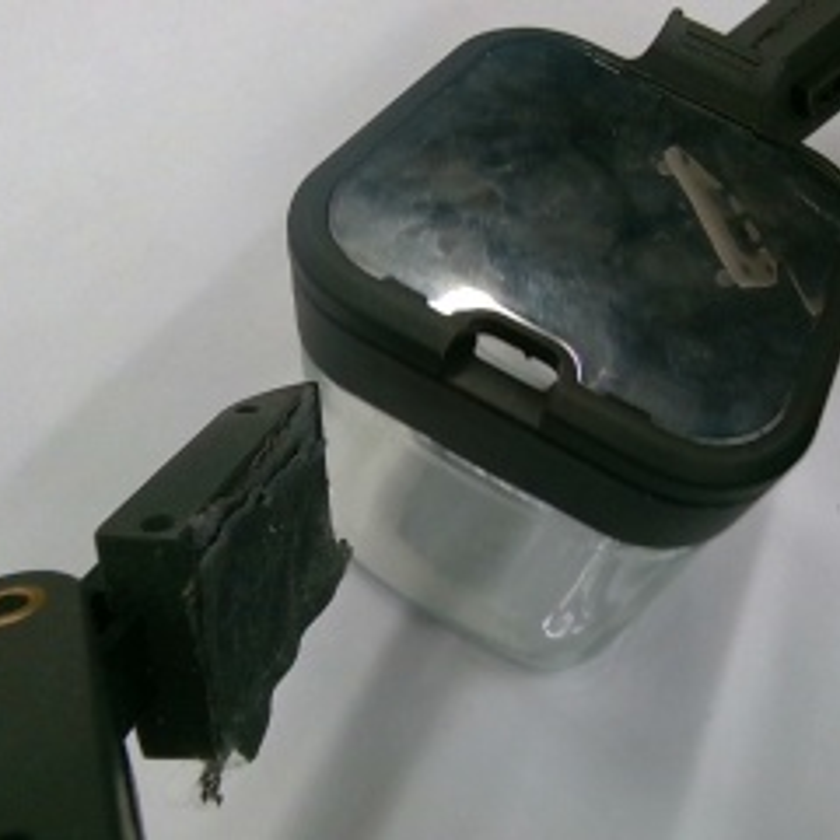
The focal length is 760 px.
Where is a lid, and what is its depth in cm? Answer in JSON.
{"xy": [582, 257], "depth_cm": 10.8}
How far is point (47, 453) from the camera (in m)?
0.163
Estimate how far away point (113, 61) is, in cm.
23.6
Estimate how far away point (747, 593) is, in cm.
17.6
